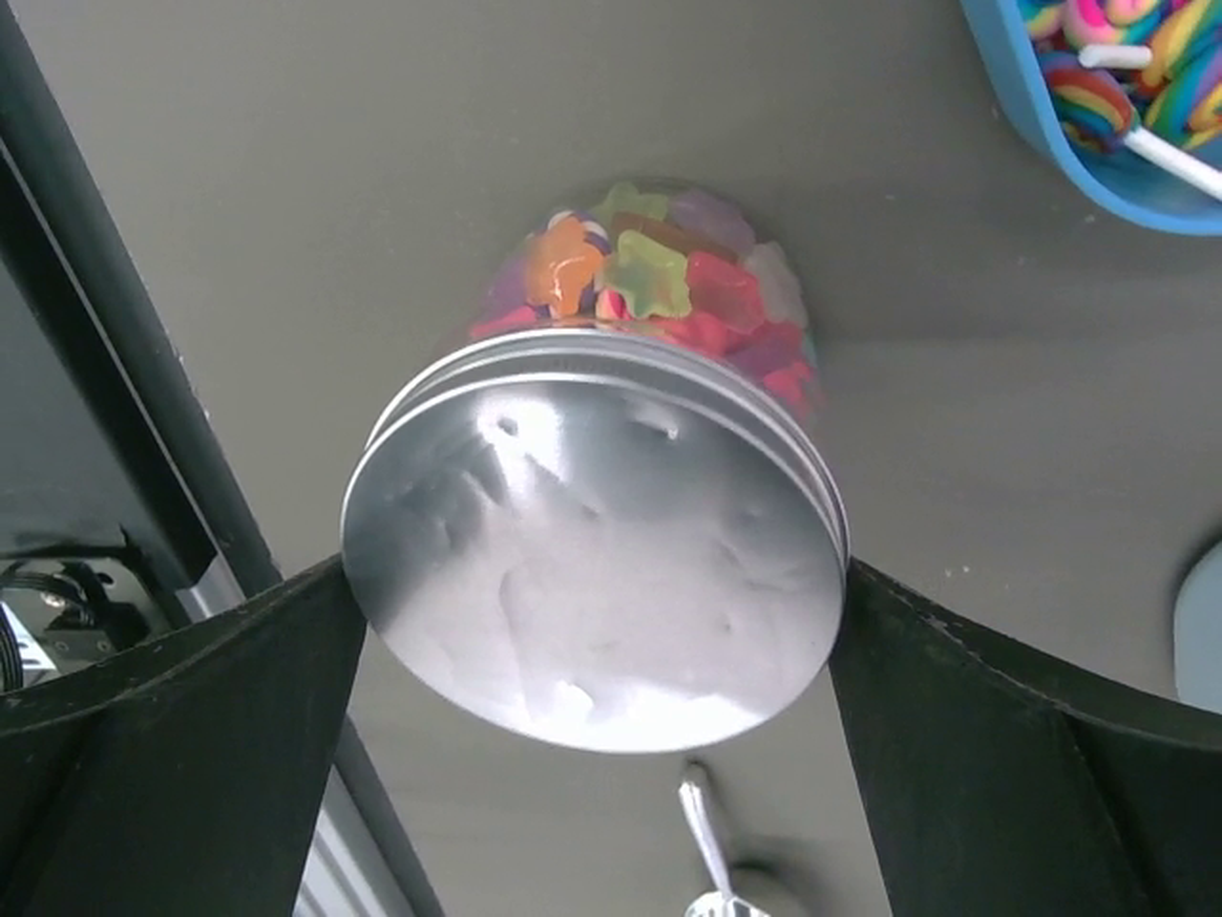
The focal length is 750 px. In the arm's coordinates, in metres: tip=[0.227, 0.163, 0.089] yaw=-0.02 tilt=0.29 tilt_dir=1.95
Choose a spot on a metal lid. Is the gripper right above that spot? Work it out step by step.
Metal lid: pixel (596, 535)
Going straight down, the gripper lands at: (592, 566)
Error right in the image: about 0.003 m
Error up in the image: about 0.028 m
Image right, in the arm's axes = (cos(yaw), sin(yaw)) = (cos(-0.02), sin(-0.02)) = (1.000, -0.020)
Image up, in the arm's axes = (-sin(yaw), cos(yaw)) = (0.020, 1.000)
Move = error right * image right + error up * image up = 0.003 * (1.000, -0.020) + 0.028 * (0.020, 1.000) = (0.004, 0.028) m
Target = tip + move = (0.227, 0.163) + (0.004, 0.028) = (0.231, 0.191) m
Distance to move = sqrt(0.004^2 + 0.028^2) = 0.028 m
Lined up (within 0.02 m)? 0.028 >= 0.02, so no
